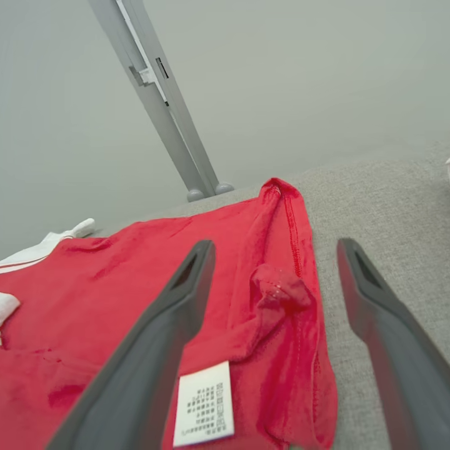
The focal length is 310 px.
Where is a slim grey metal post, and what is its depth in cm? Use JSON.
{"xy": [199, 177], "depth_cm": 67.4}
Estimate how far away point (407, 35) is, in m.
0.521
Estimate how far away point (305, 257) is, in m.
0.227
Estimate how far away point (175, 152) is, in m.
0.639
